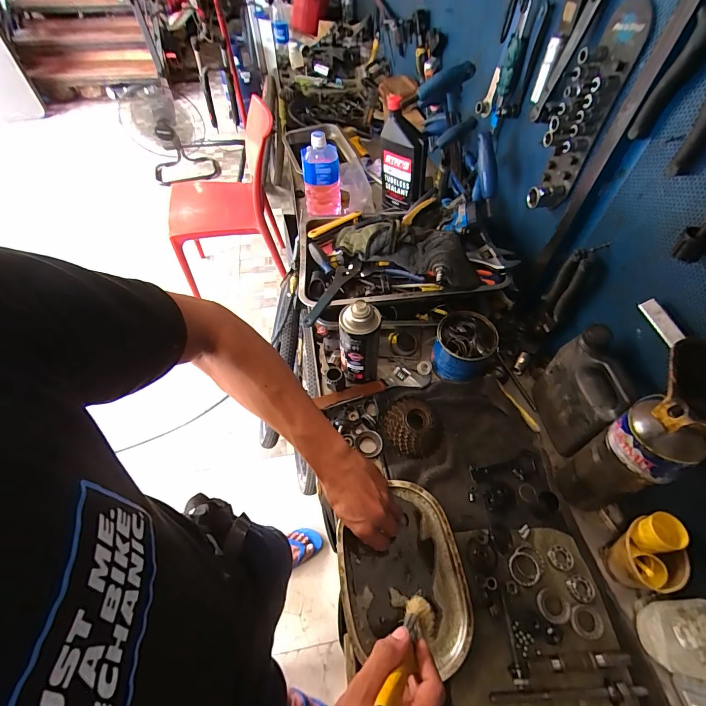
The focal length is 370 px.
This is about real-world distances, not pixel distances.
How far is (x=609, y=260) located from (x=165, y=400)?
4.130ft

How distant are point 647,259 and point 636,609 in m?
0.448

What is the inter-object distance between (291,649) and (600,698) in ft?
3.187

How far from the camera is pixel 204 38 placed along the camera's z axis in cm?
168.7

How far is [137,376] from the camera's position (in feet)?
1.068

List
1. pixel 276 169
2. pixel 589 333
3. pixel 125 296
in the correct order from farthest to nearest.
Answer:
pixel 276 169, pixel 589 333, pixel 125 296

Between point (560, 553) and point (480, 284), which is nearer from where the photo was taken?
point (560, 553)

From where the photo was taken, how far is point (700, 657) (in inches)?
16.45

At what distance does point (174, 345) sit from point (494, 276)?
540 millimetres

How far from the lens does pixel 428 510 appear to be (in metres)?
0.525

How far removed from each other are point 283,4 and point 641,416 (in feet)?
7.162

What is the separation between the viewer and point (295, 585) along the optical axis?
3.969 ft

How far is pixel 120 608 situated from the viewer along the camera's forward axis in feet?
0.761

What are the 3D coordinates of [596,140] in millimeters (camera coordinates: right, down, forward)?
(337, -295, 490)

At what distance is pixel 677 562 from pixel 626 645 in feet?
0.396

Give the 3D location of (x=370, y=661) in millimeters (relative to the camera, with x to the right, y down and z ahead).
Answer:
(17, 281, 340)

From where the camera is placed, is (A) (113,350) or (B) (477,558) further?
(B) (477,558)

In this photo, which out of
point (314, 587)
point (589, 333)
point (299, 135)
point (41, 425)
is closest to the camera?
point (41, 425)

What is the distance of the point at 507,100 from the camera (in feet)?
2.116

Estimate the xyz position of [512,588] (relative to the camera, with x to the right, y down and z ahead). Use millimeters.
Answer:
(211, 309, 484)

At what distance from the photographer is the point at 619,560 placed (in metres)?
0.461

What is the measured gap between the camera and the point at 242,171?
253.9 centimetres

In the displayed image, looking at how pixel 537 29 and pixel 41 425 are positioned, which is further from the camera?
pixel 537 29
